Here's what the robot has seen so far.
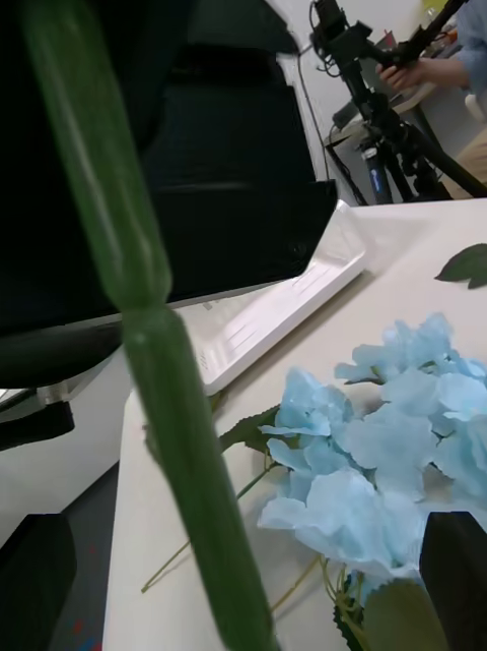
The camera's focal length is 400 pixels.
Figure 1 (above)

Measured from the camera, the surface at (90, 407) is 8 feet away.
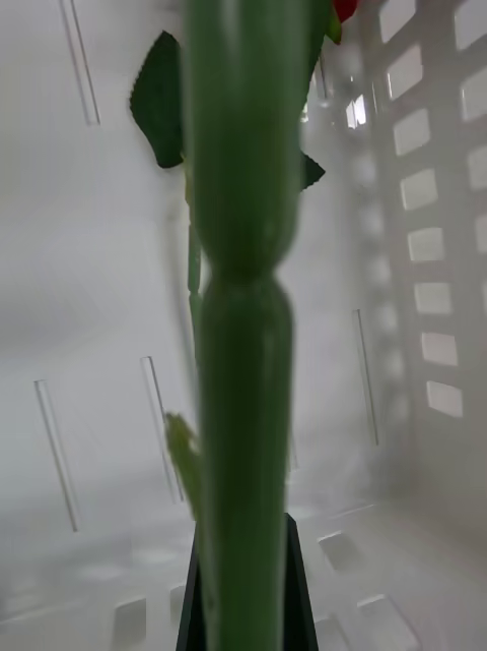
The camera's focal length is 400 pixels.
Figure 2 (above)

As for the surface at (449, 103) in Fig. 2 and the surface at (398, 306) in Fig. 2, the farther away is the surface at (398, 306) in Fig. 2.
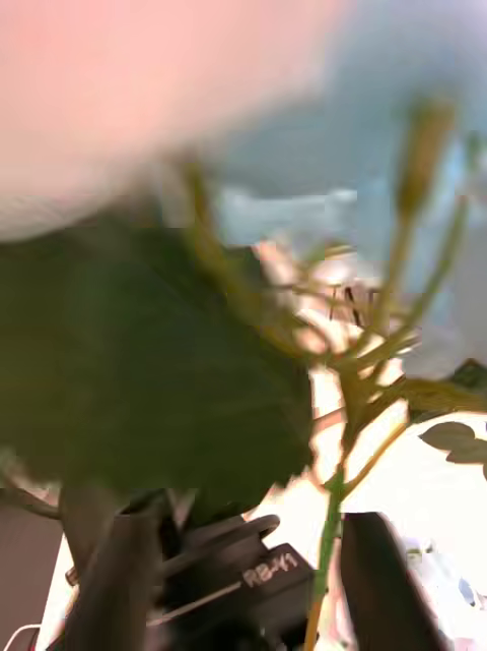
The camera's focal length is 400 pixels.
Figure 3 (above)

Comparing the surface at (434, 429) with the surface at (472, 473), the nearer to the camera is the surface at (472, 473).
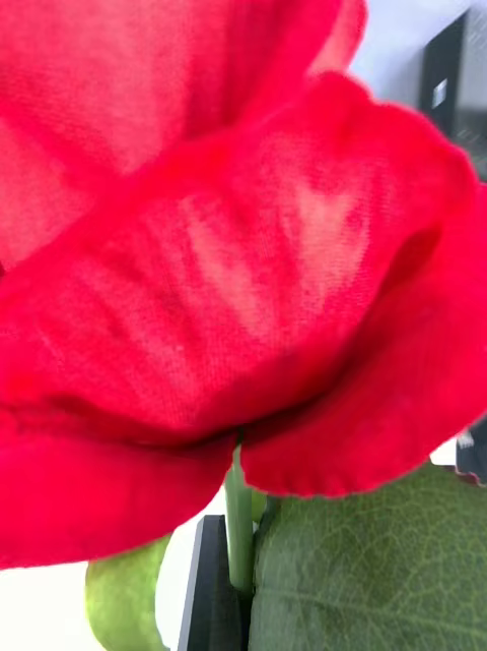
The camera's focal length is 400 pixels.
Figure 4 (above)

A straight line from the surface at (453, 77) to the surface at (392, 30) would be 1 foot long.
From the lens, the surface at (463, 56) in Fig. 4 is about 5 feet away.
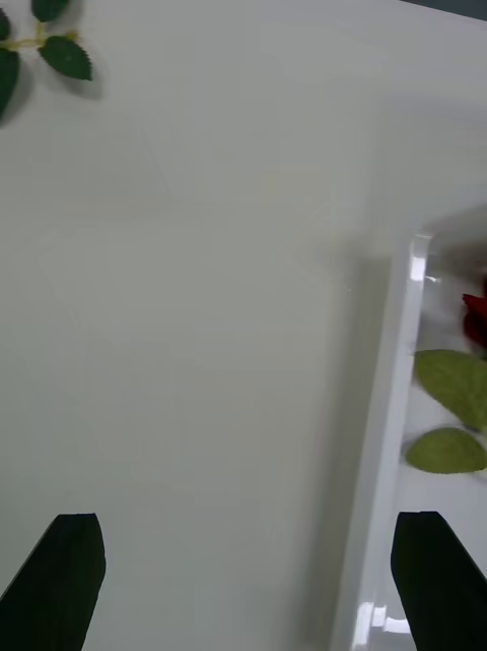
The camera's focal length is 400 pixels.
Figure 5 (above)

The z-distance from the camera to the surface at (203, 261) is 1 foot.
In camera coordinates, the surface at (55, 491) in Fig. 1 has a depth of 8 feet.
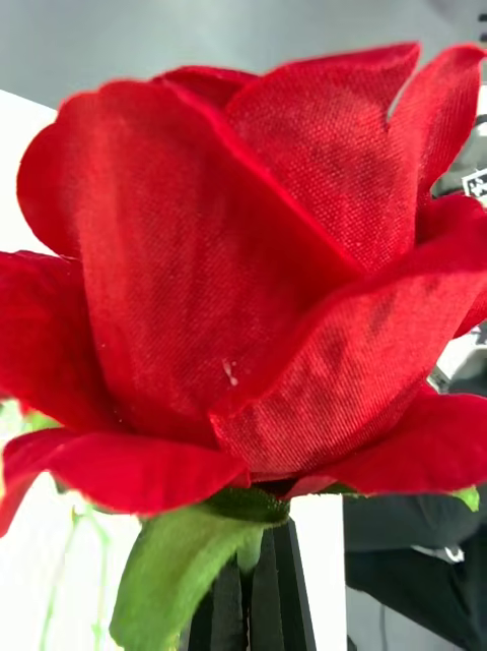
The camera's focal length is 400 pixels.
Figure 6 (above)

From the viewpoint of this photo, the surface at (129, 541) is 1 foot away.
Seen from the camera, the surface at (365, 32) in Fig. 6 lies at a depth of 7 feet.
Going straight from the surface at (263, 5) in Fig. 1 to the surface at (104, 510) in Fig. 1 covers 8 feet.
